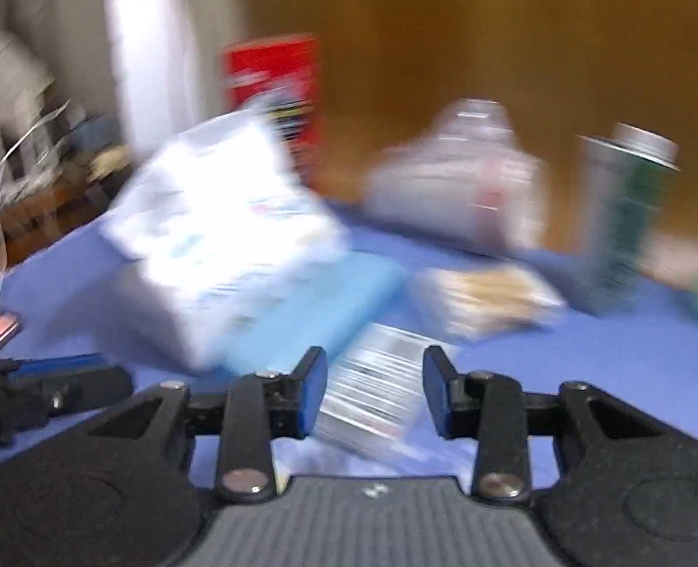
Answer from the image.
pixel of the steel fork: Not found
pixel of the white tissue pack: x=221, y=241
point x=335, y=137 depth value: 52.5 cm
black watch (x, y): Black watch not visible
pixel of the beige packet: x=488, y=299
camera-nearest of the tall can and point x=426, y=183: The tall can
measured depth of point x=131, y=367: 25.0 cm
